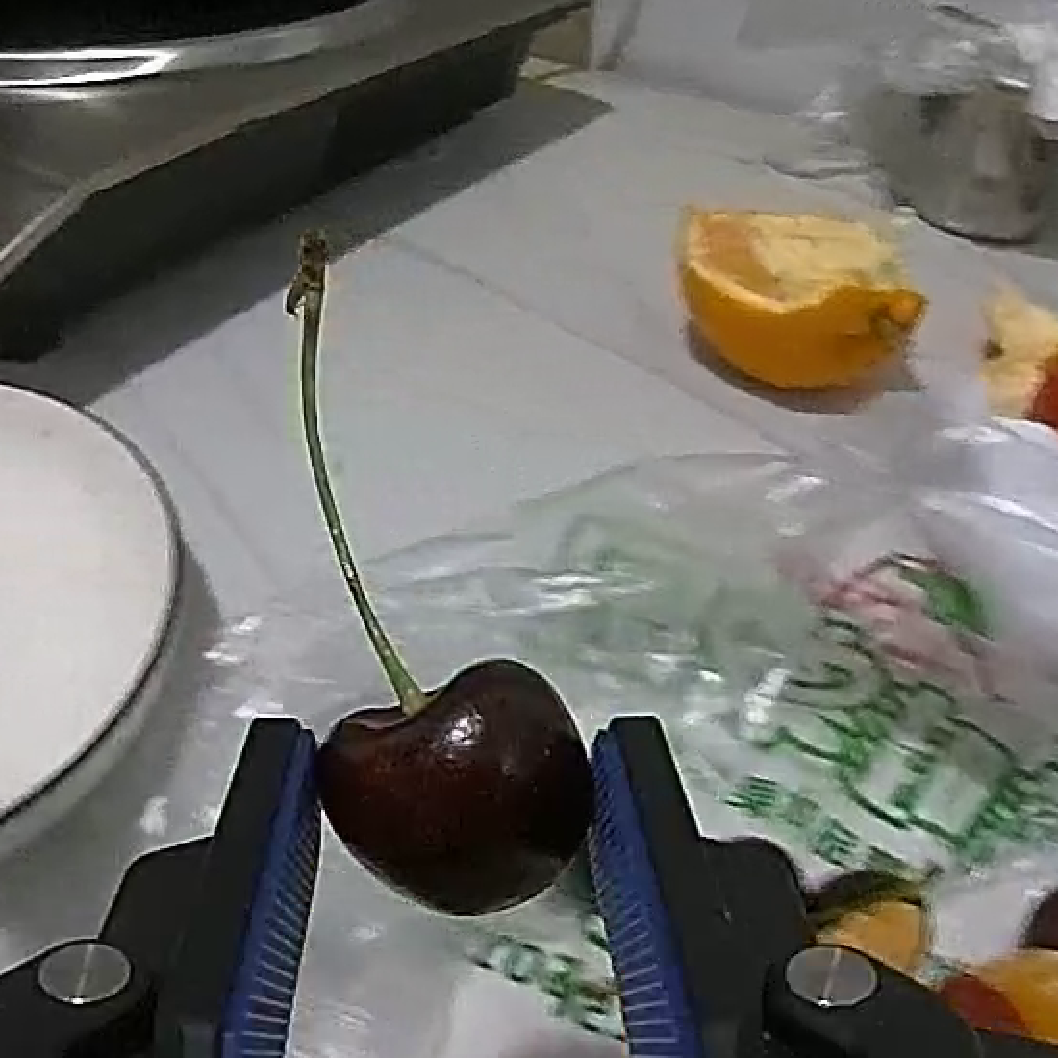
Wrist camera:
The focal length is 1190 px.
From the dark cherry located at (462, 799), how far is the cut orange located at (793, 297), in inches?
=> It's about 12.0 in.
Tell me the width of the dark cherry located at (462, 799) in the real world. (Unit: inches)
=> 1.0 in wide.
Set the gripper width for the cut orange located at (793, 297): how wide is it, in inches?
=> roughly 3.3 in
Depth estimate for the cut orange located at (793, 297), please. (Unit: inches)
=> Roughly 15.0 in from the viewpoint.
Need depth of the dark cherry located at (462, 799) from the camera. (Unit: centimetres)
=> It's 11.1 cm away.
